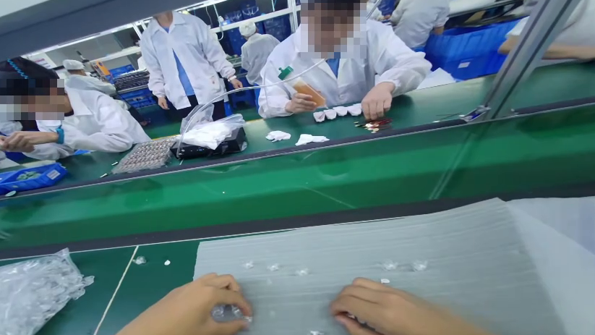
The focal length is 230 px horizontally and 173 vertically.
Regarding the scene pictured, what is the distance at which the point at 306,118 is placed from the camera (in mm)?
937

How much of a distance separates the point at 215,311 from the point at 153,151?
76.8 cm

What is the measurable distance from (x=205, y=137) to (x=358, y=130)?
0.485 m

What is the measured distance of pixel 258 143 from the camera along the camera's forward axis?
0.801 m

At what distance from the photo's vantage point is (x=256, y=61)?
2687 mm

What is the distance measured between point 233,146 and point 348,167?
0.663 metres

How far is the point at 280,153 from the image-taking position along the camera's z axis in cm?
69.5

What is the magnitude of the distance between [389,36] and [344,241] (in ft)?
3.131

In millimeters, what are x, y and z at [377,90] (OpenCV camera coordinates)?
(234, -310, 803)

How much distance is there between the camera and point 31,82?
0.702 metres

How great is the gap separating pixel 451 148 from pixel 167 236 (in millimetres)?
902

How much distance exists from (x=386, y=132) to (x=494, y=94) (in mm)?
242

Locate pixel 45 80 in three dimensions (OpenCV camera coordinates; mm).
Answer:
(-980, -463, 777)

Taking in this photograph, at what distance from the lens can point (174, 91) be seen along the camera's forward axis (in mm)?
1563

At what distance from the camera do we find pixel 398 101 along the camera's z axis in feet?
3.324

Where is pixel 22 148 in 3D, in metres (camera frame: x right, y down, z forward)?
(-0.989, -0.101, 0.662)

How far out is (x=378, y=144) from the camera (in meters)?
0.940

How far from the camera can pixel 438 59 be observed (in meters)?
2.729
